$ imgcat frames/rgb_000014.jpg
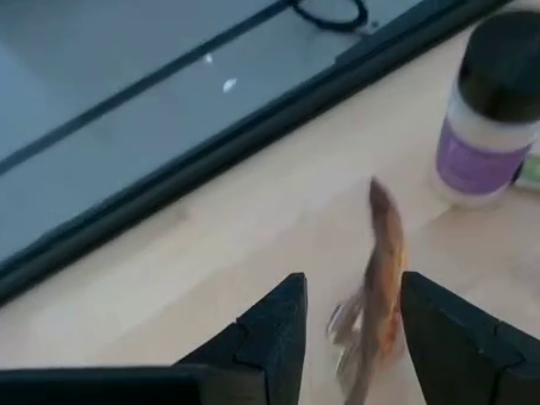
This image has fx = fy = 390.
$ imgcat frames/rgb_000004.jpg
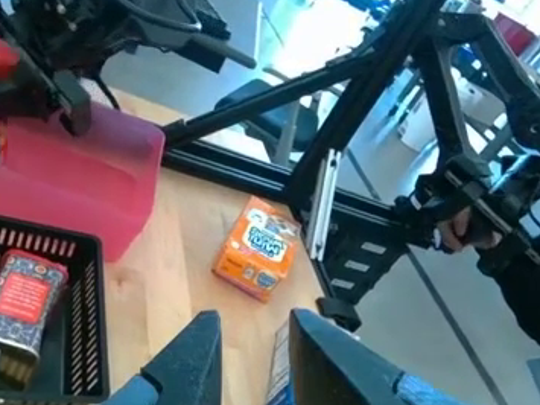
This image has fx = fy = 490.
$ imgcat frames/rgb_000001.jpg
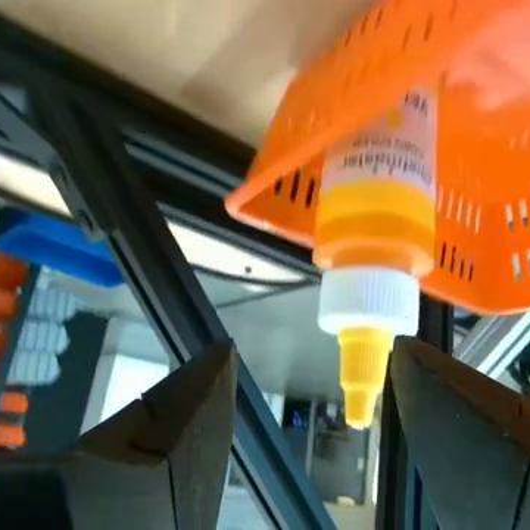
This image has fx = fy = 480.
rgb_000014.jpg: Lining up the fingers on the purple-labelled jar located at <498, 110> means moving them 65 mm to the right and 43 mm up.
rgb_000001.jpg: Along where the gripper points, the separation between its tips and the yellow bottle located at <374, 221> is 36 mm.
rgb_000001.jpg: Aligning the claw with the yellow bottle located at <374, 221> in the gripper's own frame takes 20 mm to the right and 22 mm up.
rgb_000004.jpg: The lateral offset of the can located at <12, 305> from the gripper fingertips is 133 mm to the left.
